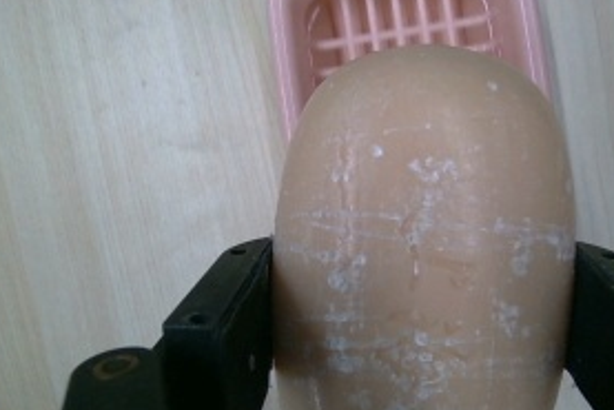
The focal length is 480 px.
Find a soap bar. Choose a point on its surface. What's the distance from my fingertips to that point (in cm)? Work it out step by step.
Where the fingertips would meet: at (407, 262), depth ≈ 11.2 cm
Soap bar: at (426, 227), depth ≈ 7.6 cm
Ahead = object depth - fingertip depth = 7.6 - 11.2 = -3.6 cm
Right of the fingertips ≈ 0.0 cm
Down from the fingertips ≈ -0.8 cm
Total distance = sqrt(ahead^2 + right^2 + down^2) = sqrt((-3.6)^2 + 0.0^2 + (-0.8)^2) = 3.7 cm
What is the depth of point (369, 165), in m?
0.077
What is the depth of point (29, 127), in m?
0.188
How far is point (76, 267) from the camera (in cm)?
19.0
